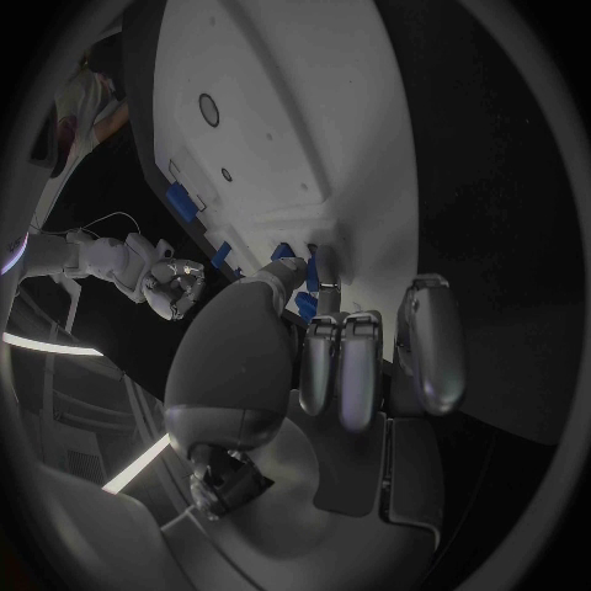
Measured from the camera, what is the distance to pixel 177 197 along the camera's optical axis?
0.21m

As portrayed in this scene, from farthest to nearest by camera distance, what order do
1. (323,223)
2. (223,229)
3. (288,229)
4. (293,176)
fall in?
(223,229), (288,229), (323,223), (293,176)

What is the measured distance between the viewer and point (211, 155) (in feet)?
0.38

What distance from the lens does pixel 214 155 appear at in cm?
11.2

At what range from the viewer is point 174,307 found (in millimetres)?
245

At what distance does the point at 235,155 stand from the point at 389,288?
14.2 centimetres

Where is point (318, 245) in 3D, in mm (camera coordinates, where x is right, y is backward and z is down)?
(15, -124, -30)

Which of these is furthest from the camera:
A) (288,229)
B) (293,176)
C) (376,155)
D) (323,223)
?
(288,229)

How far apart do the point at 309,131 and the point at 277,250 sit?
93 millimetres

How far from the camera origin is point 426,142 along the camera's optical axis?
45 mm

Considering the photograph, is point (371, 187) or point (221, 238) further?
point (221, 238)

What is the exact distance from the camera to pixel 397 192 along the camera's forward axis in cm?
6.8

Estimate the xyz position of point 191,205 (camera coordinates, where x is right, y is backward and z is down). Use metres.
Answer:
(-0.174, -0.225, -0.119)

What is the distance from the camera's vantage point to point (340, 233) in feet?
0.36

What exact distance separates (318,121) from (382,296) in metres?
0.12

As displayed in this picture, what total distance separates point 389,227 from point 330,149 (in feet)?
0.16

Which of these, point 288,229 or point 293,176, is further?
point 288,229

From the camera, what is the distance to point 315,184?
0.08m

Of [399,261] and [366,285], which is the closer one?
[399,261]

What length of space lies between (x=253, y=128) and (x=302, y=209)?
5.8 centimetres

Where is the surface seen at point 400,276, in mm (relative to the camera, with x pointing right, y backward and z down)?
(72, -104, -11)

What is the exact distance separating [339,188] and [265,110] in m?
0.05

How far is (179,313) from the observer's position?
0.824ft
